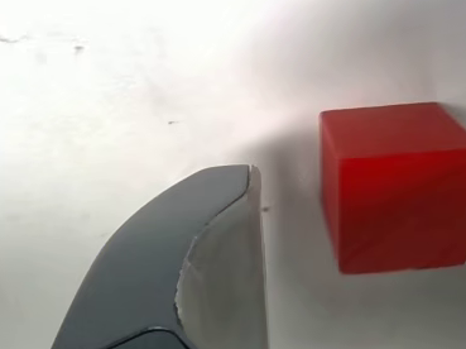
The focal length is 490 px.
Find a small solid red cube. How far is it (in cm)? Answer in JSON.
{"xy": [402, 166], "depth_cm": 13.4}
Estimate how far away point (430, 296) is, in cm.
21.0
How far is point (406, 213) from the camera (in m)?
0.140
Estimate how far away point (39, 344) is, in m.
0.220
